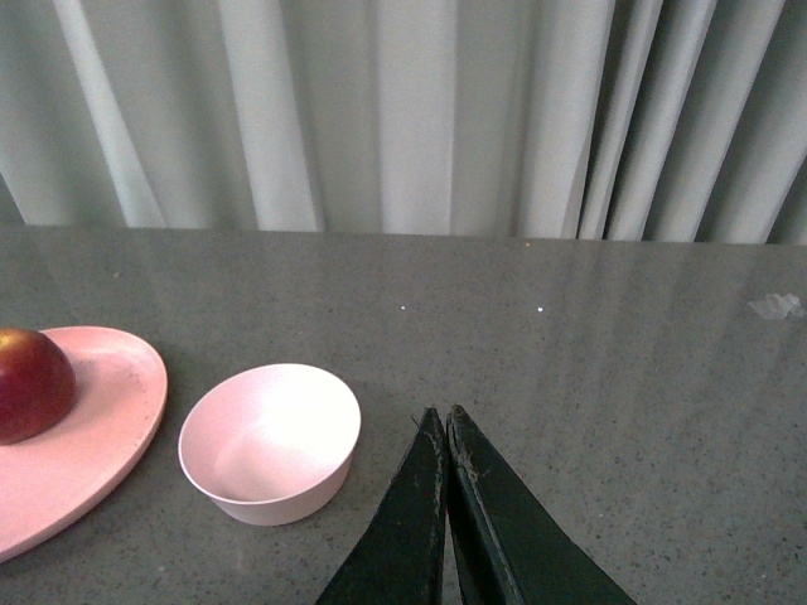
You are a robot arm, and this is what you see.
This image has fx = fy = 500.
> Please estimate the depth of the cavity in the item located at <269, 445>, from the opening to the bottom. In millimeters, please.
38
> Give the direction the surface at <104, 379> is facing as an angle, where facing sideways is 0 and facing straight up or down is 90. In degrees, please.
88
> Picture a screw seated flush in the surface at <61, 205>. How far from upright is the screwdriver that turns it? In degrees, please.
88
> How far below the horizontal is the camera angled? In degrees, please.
33
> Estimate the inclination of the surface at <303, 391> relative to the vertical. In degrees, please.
18
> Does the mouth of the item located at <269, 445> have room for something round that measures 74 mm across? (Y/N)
Y.
